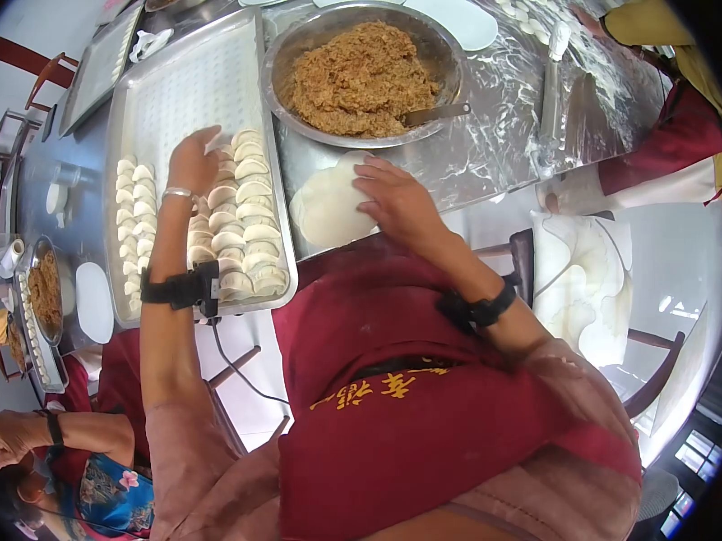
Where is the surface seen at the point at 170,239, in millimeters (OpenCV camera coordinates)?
(-199, -32, 243)

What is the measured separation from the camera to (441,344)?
12.80 inches

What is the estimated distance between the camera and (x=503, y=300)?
0.982 ft

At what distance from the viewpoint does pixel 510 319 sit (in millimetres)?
293

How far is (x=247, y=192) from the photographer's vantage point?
1.199 feet

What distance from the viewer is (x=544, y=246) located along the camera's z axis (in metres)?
0.501

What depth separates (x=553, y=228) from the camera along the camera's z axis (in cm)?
50.1

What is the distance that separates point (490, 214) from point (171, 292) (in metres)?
1.030

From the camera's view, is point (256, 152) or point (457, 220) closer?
point (256, 152)

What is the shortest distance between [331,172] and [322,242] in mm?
101

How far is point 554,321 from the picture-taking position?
49.1 cm

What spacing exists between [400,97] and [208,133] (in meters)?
0.252

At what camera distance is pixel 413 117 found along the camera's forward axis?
1.076ft

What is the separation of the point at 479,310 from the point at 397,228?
138mm

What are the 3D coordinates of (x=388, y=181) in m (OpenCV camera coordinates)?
(0.034, -0.106, 0.320)

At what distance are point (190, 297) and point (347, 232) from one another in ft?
0.717

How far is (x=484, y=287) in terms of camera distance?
301 millimetres

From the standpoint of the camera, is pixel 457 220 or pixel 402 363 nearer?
pixel 402 363

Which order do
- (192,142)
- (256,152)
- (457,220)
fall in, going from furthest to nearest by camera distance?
(457,220) > (256,152) > (192,142)

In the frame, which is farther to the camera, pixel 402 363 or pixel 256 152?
pixel 256 152

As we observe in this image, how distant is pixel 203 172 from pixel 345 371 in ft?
0.962

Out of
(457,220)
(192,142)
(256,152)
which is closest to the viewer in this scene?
(192,142)

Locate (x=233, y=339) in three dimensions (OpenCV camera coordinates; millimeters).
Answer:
(-496, 277, 992)
